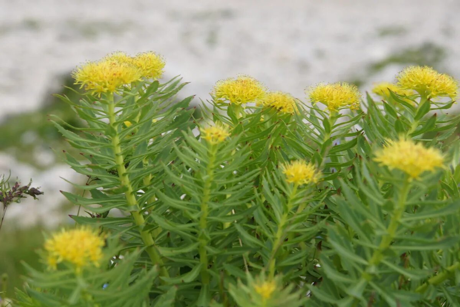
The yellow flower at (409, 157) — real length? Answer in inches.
Around 1.5 inches, longest side.

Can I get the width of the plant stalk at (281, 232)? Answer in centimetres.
I'd put it at 0.6 centimetres.

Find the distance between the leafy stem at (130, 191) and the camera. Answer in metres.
About 0.539 metres.

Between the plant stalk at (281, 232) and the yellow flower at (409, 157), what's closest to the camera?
The closer one is the yellow flower.

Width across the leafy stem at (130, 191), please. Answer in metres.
Around 0.006 metres across.

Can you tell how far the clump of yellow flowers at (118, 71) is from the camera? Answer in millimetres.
Roughly 523 millimetres from the viewpoint.

